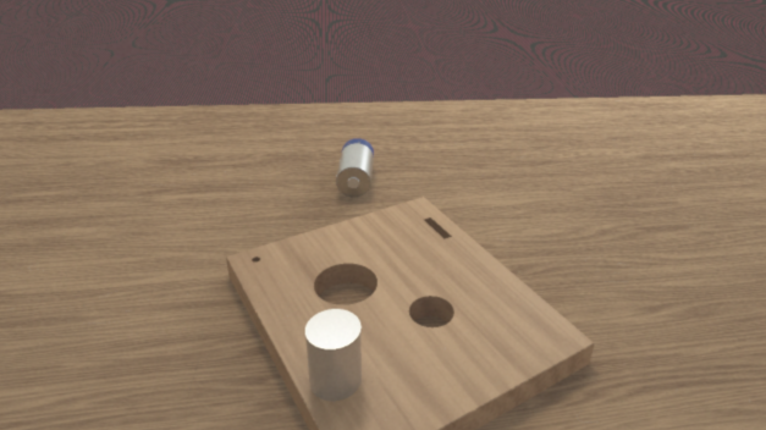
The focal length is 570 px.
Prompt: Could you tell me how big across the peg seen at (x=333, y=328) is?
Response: 1.2 inches

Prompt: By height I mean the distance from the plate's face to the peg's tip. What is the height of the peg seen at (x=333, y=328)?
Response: 1.6 inches

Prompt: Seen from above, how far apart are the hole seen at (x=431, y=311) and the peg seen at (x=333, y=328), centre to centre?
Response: 3.2 inches

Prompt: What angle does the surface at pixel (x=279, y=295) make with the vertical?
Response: 90 degrees

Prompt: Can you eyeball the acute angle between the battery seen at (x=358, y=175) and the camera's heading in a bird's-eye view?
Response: 2 degrees

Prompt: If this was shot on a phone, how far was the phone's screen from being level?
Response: 56 degrees

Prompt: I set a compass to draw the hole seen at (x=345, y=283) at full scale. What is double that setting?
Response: 1.8 inches

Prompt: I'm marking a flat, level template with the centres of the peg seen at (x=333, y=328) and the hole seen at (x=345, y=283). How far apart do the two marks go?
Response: 3.4 inches

